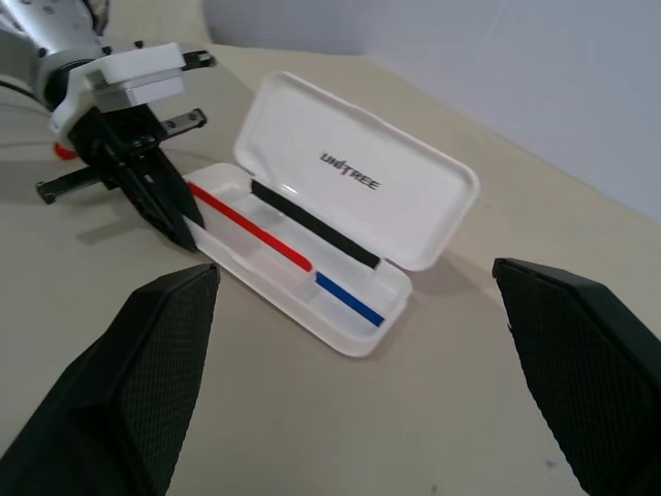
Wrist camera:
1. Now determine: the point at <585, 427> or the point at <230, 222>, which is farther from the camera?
the point at <230, 222>
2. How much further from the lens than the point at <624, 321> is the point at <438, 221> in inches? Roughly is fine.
about 9 inches
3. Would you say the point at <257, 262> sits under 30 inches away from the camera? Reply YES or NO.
YES
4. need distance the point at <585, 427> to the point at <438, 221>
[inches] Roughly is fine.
about 9 inches
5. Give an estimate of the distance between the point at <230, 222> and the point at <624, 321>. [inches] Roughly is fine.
about 11 inches
